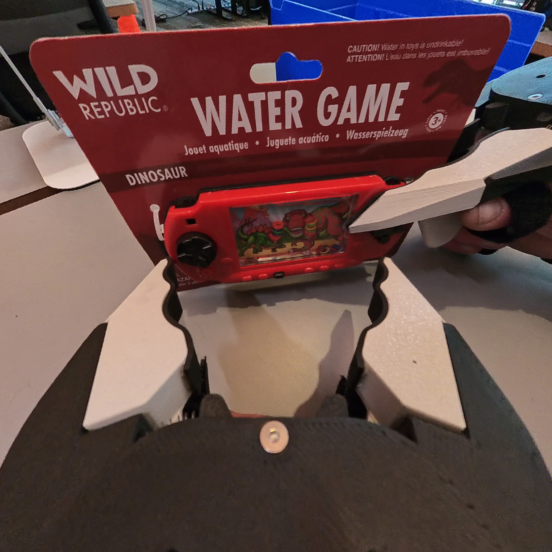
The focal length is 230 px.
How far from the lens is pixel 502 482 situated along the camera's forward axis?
46mm

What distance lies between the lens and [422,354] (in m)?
0.071

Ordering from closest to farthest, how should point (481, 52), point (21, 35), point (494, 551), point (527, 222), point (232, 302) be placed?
point (494, 551) → point (481, 52) → point (527, 222) → point (232, 302) → point (21, 35)

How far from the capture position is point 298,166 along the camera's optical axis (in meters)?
0.125

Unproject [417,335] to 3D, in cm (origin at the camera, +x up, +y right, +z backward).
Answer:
(-2.0, 4.7, -7.7)

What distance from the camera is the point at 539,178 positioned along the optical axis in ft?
0.354

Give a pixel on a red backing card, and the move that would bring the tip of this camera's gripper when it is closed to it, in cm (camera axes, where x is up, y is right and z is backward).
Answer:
[239, 125], offset (5.3, -1.7, 4.7)

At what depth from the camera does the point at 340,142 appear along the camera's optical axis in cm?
12.0

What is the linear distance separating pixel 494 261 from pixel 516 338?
0.075 metres

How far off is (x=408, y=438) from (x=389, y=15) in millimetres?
593

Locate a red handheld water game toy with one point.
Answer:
(268, 230)

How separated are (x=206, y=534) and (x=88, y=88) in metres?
0.133

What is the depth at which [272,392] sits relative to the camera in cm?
15.5

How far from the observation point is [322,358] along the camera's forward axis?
0.167m

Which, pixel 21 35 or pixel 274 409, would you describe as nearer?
pixel 274 409

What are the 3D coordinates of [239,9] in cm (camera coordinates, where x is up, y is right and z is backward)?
(400.5, -54.2, -347.8)

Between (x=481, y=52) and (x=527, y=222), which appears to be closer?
(x=481, y=52)

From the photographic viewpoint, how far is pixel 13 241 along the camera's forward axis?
0.703 feet

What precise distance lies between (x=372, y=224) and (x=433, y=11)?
46.4 cm

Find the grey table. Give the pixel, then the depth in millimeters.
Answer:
(59,268), 200 millimeters
